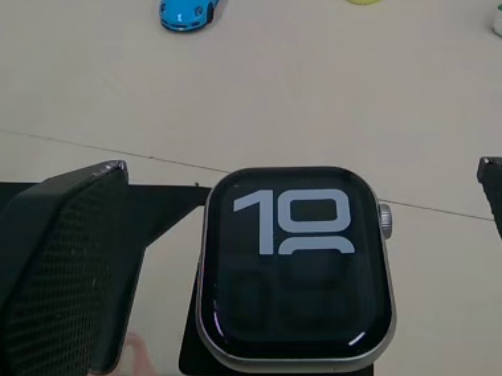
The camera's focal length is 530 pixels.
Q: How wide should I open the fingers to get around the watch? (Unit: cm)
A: 3.5
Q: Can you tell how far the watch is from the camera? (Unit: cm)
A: 9.6
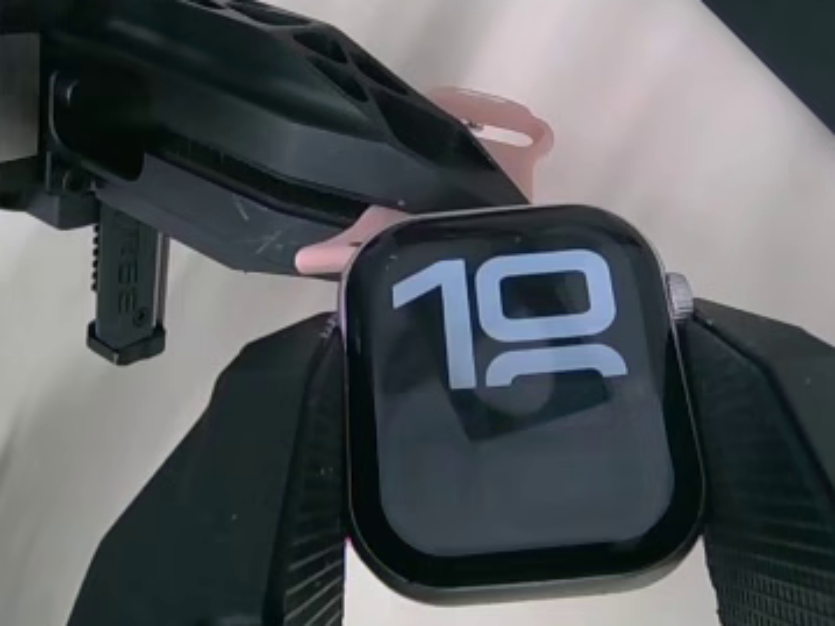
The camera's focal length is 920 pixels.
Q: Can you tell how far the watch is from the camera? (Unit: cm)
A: 9.1
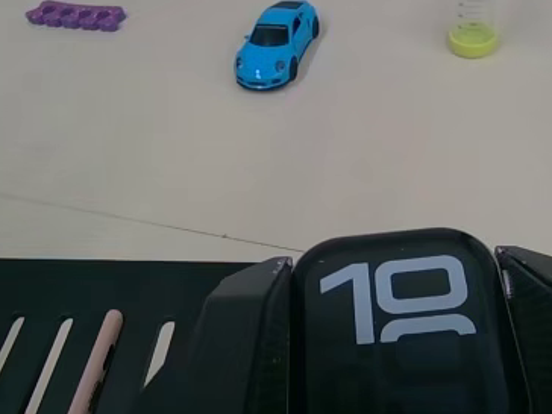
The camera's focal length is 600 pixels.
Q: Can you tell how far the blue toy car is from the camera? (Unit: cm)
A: 44.1
